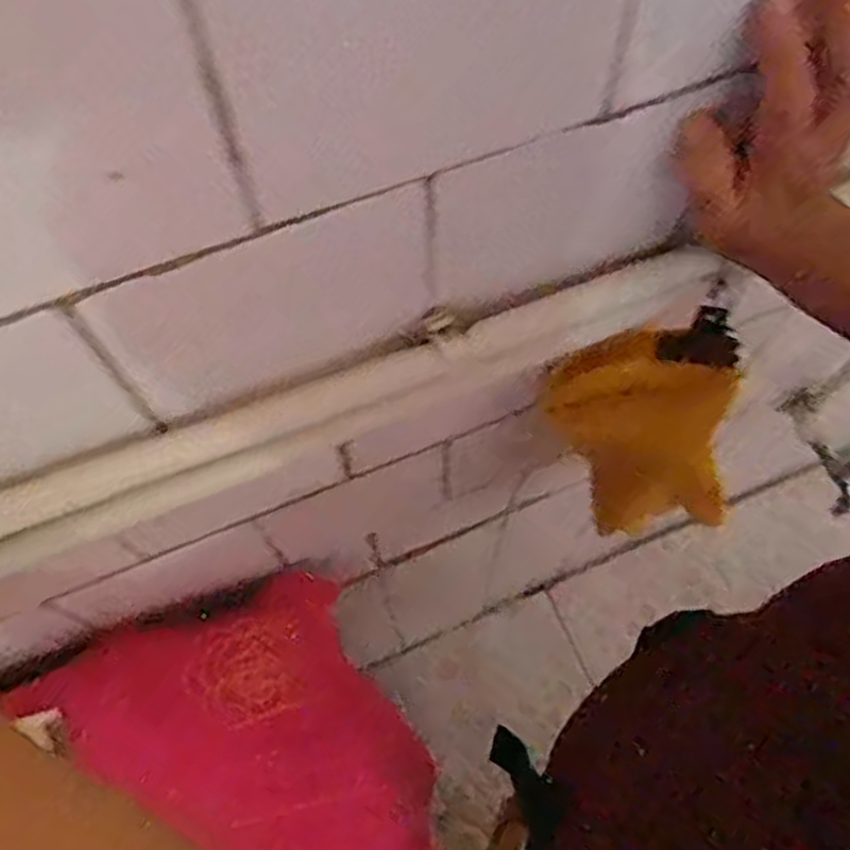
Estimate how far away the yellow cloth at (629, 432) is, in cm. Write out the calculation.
Edges: (635, 330), (635, 533)
Physical size ≈ 14.9 cm
Size in the image = 533 - 330 = 203 px
Focal length ≈ 830 px
Depth = focal length * physical size / size in the image = 830 * 14.9 / 203 = 60.9 cm
